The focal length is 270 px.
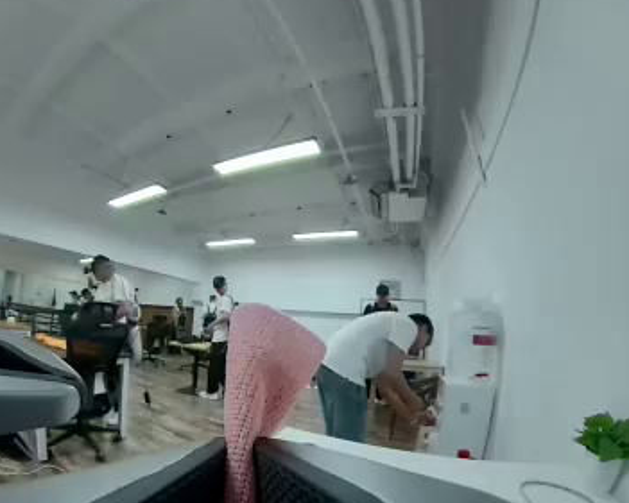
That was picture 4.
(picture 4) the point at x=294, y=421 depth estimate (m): 2.8
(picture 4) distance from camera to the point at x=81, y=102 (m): 2.5
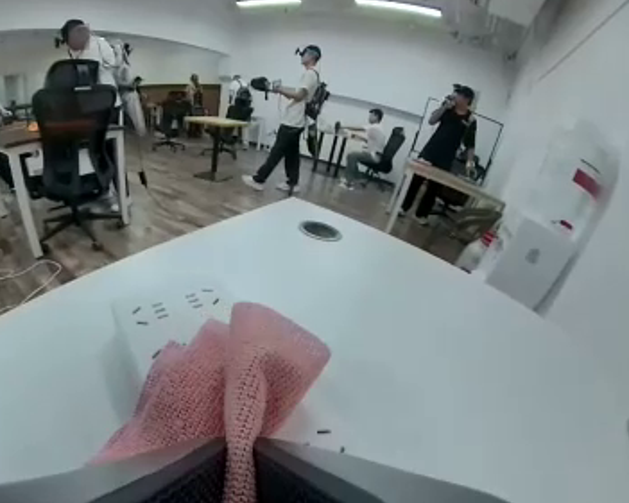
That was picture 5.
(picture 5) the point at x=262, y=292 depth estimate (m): 0.3
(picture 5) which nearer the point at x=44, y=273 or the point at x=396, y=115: point at x=44, y=273
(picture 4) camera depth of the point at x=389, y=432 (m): 2.6
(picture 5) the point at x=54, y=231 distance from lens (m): 1.3
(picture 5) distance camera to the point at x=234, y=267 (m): 0.3
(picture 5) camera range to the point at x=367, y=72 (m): 4.9
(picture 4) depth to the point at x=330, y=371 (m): 1.5
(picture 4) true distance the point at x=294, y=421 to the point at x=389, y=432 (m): 1.1
